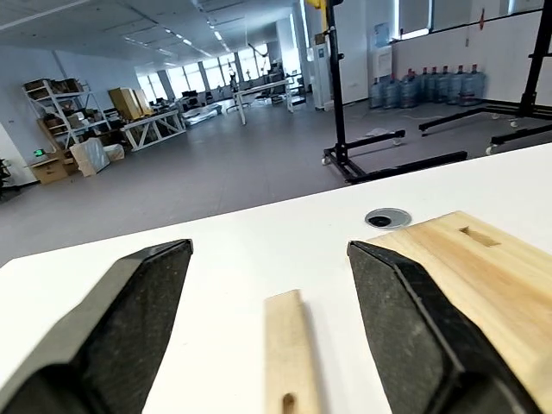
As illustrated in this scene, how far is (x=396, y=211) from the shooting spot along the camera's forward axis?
0.364 meters

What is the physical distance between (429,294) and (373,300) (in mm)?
22

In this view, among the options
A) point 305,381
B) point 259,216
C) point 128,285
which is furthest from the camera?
point 259,216

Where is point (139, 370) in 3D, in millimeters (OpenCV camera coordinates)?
(-33, 35, 64)

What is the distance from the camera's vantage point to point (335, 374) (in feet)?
0.634

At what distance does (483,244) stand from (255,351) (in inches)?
9.37

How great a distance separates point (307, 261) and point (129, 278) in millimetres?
268

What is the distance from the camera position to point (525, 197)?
32.4 centimetres

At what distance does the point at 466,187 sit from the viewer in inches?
14.72

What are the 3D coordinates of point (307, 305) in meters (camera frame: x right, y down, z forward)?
(0.030, 0.079, 0.257)

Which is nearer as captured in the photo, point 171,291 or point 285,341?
point 171,291

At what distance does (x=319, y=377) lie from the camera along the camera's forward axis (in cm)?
19.5

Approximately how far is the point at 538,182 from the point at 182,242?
1.516 feet

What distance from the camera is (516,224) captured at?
0.280 m

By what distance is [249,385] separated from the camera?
20.6cm

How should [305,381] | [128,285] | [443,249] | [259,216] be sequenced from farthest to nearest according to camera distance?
[259,216] → [443,249] → [305,381] → [128,285]

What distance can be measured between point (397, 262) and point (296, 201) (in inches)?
15.57

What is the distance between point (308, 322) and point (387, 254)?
18.1 cm

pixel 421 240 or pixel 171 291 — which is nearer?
pixel 171 291

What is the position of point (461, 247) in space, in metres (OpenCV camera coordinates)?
(0.173, 0.020, 0.245)

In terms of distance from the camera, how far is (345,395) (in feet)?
0.589

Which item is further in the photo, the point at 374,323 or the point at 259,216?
the point at 259,216

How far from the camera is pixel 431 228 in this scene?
289 millimetres
